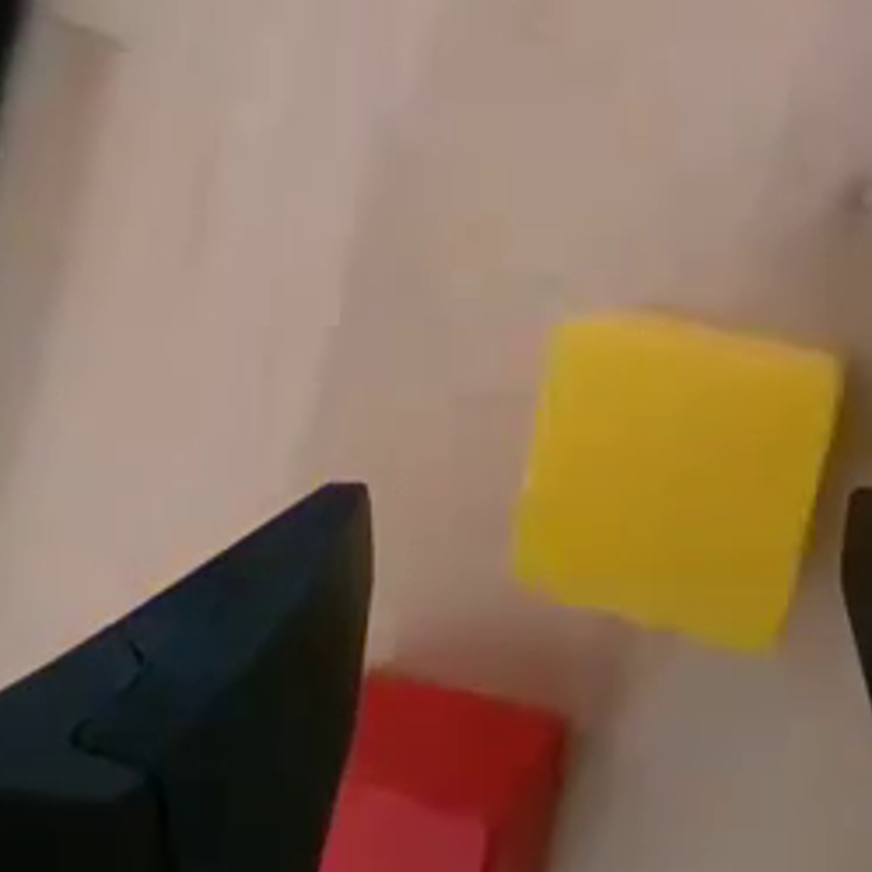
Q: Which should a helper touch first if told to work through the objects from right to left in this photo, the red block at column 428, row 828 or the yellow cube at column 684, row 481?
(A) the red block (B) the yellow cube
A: (B) the yellow cube
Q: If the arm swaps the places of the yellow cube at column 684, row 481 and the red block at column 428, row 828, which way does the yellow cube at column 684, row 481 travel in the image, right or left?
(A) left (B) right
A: (A) left
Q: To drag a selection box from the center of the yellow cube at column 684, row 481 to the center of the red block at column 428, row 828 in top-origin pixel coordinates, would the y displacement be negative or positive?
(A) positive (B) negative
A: (A) positive
